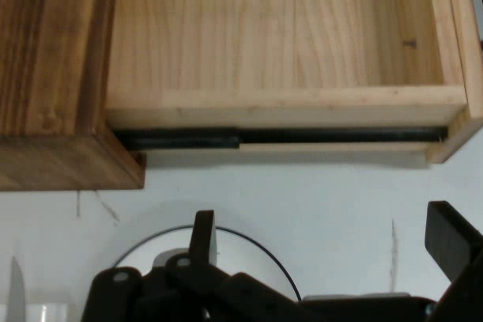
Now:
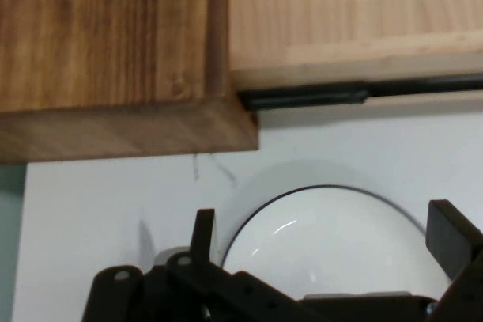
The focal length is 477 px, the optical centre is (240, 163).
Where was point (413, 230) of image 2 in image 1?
[280, 270]
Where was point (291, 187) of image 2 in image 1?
[173, 227]
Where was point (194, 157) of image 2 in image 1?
[78, 194]
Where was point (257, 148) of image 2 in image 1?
[142, 187]
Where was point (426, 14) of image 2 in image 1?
[301, 73]
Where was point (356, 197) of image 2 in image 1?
[230, 237]
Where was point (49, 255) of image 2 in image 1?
out of view
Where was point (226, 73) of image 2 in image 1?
[100, 111]
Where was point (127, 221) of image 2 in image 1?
[0, 257]
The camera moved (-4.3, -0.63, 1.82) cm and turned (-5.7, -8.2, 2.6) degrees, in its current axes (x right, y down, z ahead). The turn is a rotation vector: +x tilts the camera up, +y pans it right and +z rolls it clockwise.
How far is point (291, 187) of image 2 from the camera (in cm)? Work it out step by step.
In image 1: (173, 227)
Lens distortion: small
Corrected for the turn = (173, 227) rotated by (5.7, 8.2, -2.6) degrees = (244, 180)
Disparity in x = 244 - 291 = -47 px
Pixels from centre = 244 - 240 = 4 px
Depth = (focal length * move right - pixels from centre * move ahead) / disparity = (477 * (-4.3) - 4 * 1.82) / (-47) = (-2051.1 - 7.28) / (-47) = -2058.38 / (-47) = 43.8 cm
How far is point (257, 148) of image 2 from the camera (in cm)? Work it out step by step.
In image 1: (142, 187)
Lens distortion: small
Corrected for the turn = (142, 187) rotated by (5.7, 8.2, -2.6) degrees = (212, 142)
Disparity in x = 212 - 257 = -45 px
Pixels from centre = 212 - 240 = -28 px
Depth = (focal length * move right - pixels from centre * move ahead) / disparity = (477 * (-4.3) - (-28) * 1.82) / (-45) = (-2051.1 - (-50.96)) / (-45) = -2000.14 / (-45) = 44.4 cm
